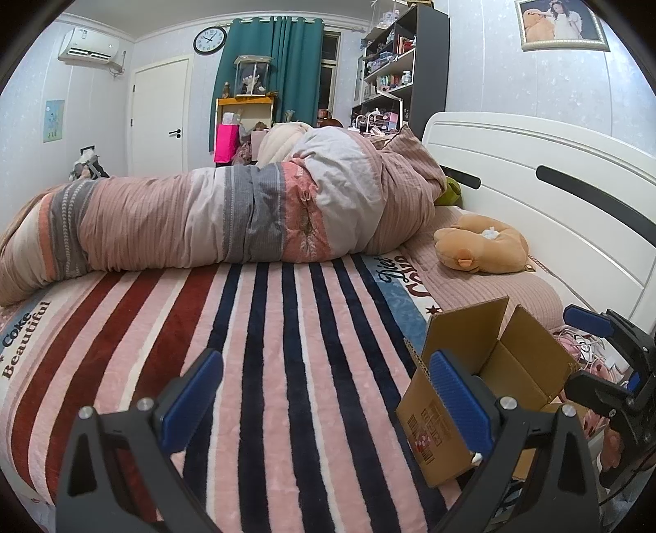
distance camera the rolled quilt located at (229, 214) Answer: about 21.3 inches
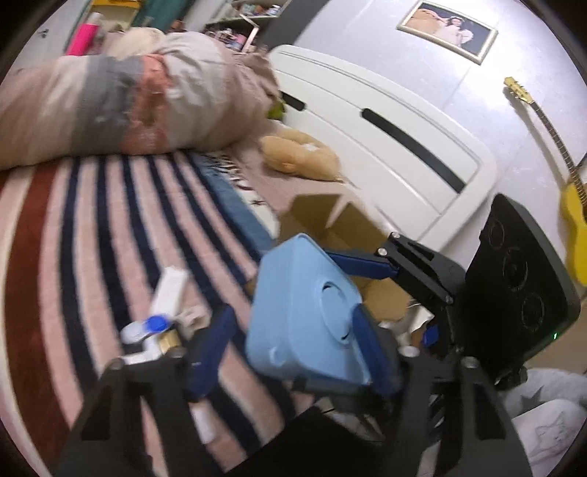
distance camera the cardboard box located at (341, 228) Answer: about 15.8 inches
